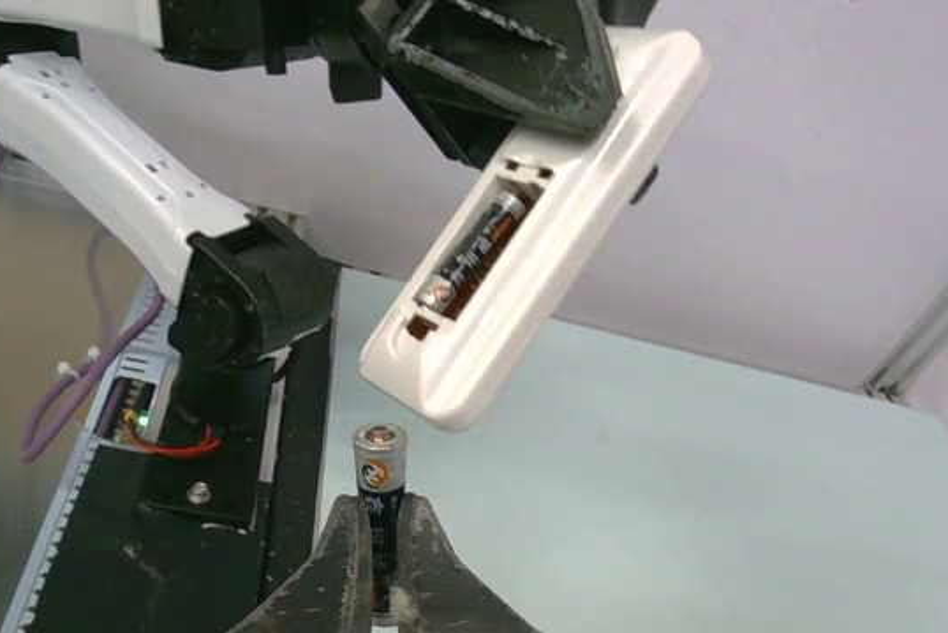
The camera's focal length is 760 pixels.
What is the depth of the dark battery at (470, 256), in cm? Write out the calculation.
Physical size: about 4.4 cm
Edges: (432, 311), (518, 191)
Apparent size = sqrt((518 - 432)^2 + (311 - 191)^2) = 148 px
Depth = focal length * physical size / apparent size = 760 * 4.4 / 148 = 22.6 cm
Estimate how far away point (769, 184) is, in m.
0.77
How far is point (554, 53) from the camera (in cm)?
21.7
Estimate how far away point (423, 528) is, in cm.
12.3
